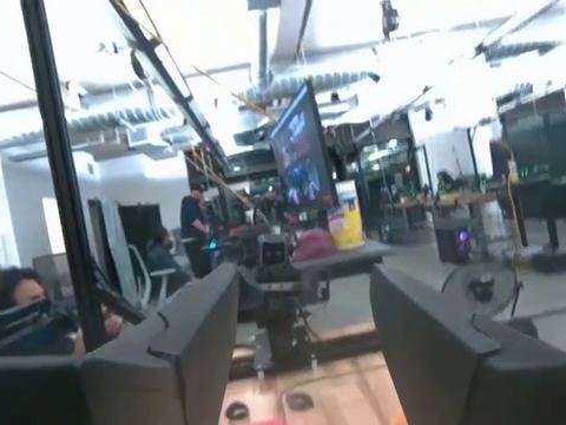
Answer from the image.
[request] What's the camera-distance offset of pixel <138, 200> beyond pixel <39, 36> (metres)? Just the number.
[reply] 4.09
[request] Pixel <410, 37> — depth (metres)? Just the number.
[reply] 4.52
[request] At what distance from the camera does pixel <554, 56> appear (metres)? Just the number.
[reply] 4.69
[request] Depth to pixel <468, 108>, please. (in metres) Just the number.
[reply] 4.95
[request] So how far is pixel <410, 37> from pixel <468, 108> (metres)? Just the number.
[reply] 1.22
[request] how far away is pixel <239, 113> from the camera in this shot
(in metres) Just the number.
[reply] 5.13
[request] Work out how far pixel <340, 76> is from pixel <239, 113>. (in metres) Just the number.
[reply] 1.39
